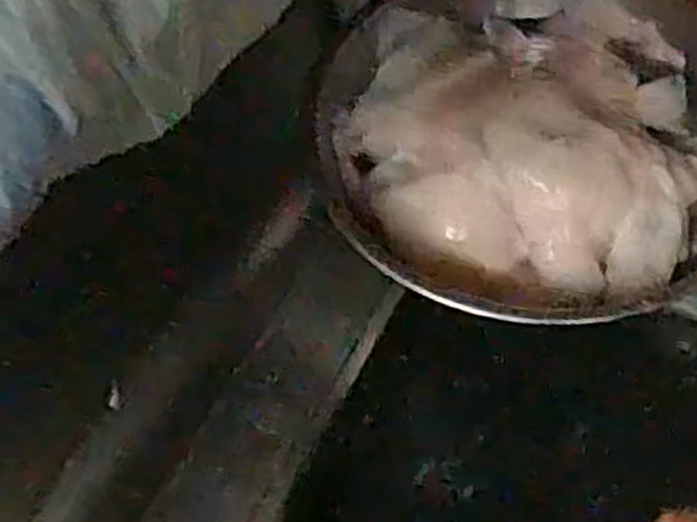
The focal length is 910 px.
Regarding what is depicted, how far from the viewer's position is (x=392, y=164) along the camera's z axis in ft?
2.025

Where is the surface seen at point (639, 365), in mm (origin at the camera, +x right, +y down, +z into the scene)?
(218, 79, 652)

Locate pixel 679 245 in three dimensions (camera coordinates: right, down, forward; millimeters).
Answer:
(216, -10, 561)

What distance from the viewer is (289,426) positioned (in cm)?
59.6

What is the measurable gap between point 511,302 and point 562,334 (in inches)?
3.99

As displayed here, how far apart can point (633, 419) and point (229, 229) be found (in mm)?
315

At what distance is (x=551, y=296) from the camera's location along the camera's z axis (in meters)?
0.562

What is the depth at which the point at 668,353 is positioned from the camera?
651 millimetres

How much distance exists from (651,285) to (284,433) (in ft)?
0.814

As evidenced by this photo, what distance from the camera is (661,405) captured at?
649 mm

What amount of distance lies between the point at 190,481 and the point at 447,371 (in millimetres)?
177

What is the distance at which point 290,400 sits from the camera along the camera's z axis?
1.974 feet

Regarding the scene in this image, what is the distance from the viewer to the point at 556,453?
0.647 meters

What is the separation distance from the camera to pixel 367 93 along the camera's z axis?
634 mm

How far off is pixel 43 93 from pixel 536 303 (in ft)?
1.266

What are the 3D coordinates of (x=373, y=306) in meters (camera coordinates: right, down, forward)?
(0.022, 0.030, 0.627)

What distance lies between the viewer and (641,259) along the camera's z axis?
553 mm

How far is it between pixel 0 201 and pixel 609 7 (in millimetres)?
539
